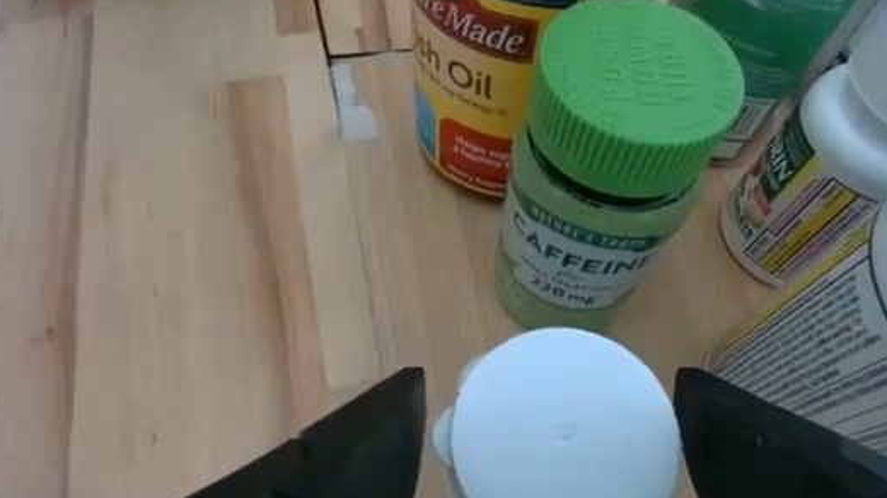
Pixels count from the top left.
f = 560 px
gripper move toward the green-capped caffeine bottle at (620, 154) (millimetres) = right by 13, up by 42 and forward by 21
gripper move toward the white-capped bottle at (556, 461) (millimetres) = left by 2, down by 1 and back by 23
